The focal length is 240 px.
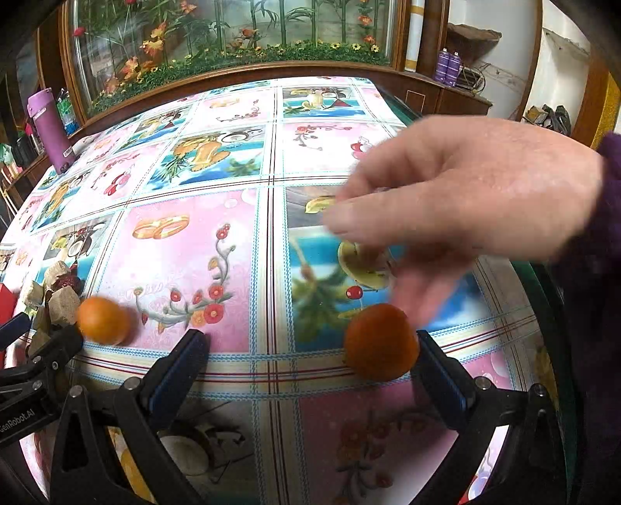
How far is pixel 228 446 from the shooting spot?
0.080 meters

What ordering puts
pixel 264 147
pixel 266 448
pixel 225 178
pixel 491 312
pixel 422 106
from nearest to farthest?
pixel 266 448 < pixel 491 312 < pixel 225 178 < pixel 264 147 < pixel 422 106

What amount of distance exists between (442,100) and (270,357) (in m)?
1.350

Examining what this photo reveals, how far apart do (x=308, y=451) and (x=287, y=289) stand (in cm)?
8.5

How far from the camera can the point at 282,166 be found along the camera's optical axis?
201mm

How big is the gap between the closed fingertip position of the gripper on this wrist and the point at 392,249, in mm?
72

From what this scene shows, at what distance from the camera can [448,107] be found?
88.9cm

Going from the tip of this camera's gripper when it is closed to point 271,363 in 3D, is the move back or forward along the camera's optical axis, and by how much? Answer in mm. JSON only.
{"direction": "back", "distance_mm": 24}

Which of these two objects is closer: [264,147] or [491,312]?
[491,312]

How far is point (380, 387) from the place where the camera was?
0.098 m

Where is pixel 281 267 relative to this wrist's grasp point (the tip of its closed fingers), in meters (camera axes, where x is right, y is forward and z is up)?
(-0.016, 0.009, 0.034)

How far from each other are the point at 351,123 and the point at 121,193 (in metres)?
0.288

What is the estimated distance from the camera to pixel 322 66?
83.0 centimetres

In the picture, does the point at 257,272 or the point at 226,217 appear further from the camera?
the point at 226,217

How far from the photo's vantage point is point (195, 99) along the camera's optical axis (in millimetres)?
344

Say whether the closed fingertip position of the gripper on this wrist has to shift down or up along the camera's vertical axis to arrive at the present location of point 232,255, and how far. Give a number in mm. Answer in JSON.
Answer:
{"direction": "up", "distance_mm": 41}

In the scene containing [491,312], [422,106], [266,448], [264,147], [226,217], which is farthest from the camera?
[422,106]

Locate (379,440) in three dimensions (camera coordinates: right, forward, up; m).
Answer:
(0.032, 0.082, -0.080)

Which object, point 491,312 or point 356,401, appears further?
point 491,312

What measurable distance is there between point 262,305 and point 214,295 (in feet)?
0.095

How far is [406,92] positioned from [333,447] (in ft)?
4.532

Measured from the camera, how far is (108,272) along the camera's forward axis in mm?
133

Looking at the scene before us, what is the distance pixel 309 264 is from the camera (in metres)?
0.140

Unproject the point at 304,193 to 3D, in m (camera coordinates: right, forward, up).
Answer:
(-0.002, 0.178, 0.053)

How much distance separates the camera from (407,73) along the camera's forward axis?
0.873 meters

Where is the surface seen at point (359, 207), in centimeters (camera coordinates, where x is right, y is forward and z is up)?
(2.1, 9.0, 2.2)
